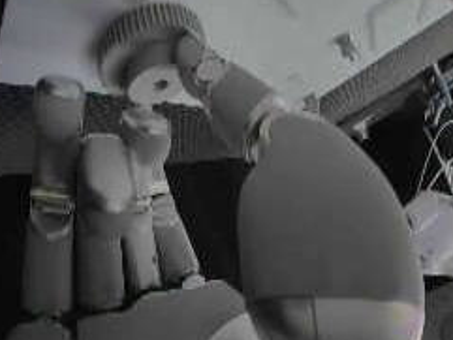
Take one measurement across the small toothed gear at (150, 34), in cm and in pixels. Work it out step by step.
True span ≈ 4.8 cm
Edges: (100, 66), (190, 11)
Span in pixels = √((190 - 100)² + (66 - 11)²) = 105 px
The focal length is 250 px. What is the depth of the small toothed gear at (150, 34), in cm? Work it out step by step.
Distance from the camera = focal length × true span / span in pixels = 250 × 4.8 / 105 = 11.4 cm
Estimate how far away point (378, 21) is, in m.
0.187
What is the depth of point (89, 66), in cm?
13.1
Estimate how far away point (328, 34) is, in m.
0.195
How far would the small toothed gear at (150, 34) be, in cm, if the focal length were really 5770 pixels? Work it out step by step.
Distance from the camera = focal length × true span / span in pixels = 5770 × 4.8 / 105 = 263.8 cm
